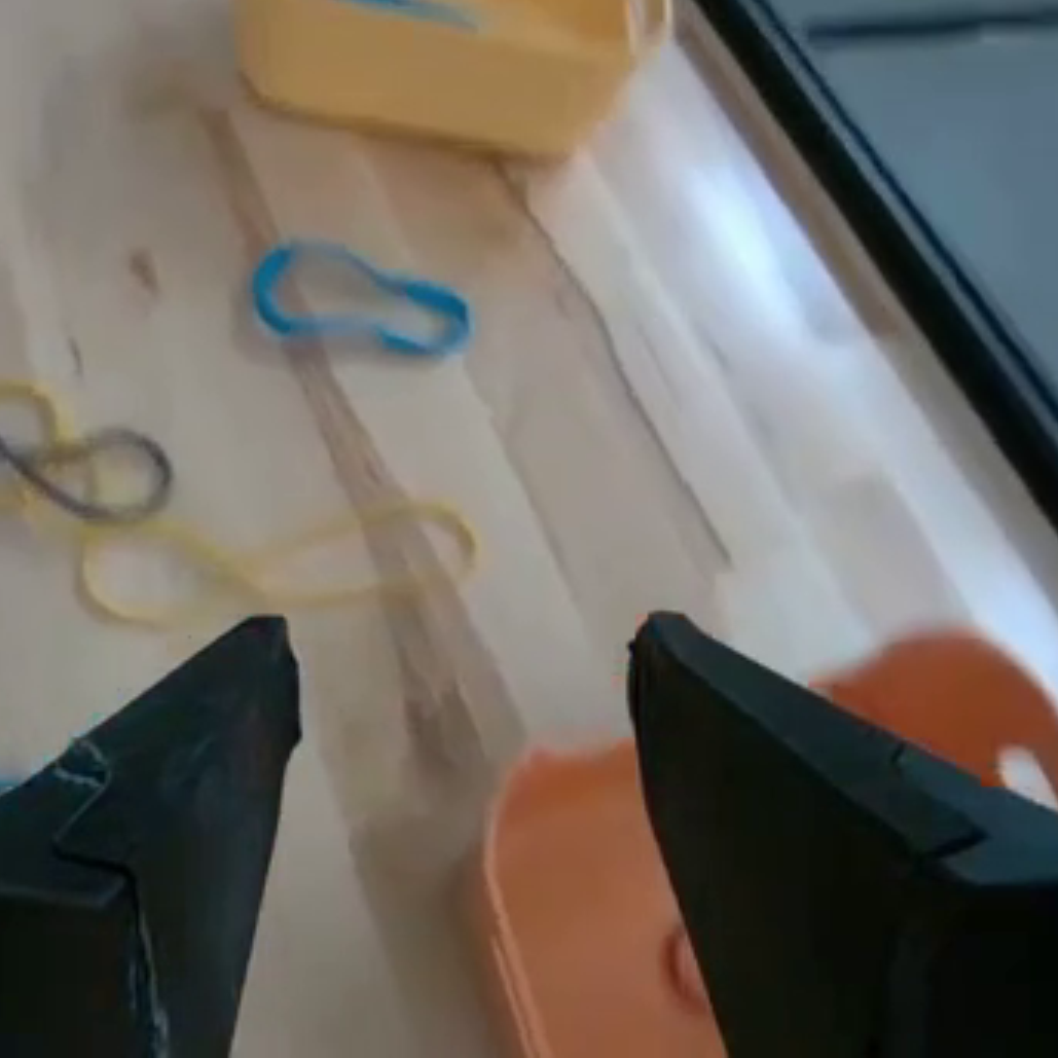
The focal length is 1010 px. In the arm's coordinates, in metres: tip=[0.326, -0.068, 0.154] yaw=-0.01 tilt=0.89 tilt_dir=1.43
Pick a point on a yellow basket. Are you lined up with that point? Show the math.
Yellow basket: pixel (501, 84)
Where the gripper would land if lowered straight down: (324, 890)
Gap right in the picture ~ 0.048 m
Gap up in the picture ~ 0.255 m
Picture right, in the arm's axes = (cos(yaw), sin(yaw)) = (cos(-0.01), sin(-0.01)) = (1.000, -0.010)
Picture up, in the arm's axes = (-sin(yaw), cos(yaw)) = (0.010, 1.000)
Move = gap right * picture right + gap up * picture up = 0.048 * (1.000, -0.010) + 0.255 * (0.010, 1.000) = (0.051, 0.255) m
Target = tip + move = (0.326, -0.068) + (0.051, 0.255) = (0.377, 0.187) m
Distance to move = sqrt(0.051**2 + 0.255**2) = 0.260 m
Lined up (within 0.02 m)? 0.260 >= 0.02, so no
